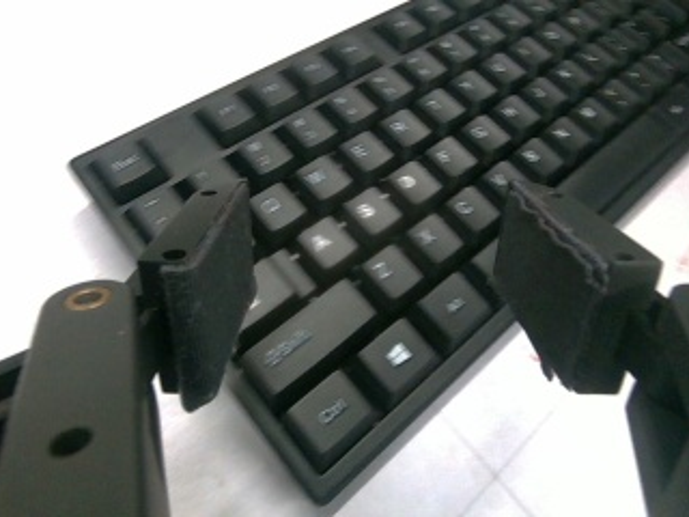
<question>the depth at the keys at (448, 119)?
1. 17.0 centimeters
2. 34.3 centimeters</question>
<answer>1. 17.0 centimeters</answer>
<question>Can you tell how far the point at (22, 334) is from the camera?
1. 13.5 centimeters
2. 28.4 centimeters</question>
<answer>1. 13.5 centimeters</answer>
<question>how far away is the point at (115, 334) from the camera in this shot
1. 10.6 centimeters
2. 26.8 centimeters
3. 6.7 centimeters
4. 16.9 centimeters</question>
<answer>3. 6.7 centimeters</answer>
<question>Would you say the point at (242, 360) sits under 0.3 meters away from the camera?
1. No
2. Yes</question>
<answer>2. Yes</answer>
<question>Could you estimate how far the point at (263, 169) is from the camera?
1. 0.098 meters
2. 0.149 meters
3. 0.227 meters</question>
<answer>2. 0.149 meters</answer>
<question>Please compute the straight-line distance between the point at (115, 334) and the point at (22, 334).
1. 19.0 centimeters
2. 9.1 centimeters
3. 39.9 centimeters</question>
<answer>2. 9.1 centimeters</answer>
